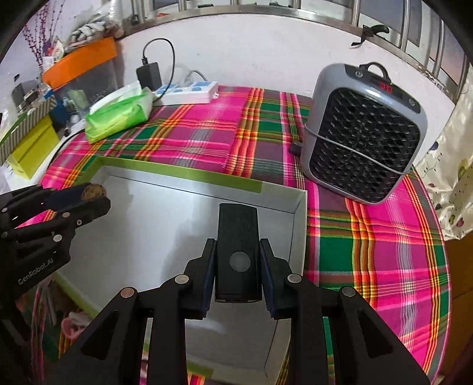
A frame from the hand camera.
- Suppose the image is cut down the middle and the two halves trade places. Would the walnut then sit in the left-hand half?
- No
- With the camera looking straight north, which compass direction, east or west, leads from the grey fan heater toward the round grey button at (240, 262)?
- West
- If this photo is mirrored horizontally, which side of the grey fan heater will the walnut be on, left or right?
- Right
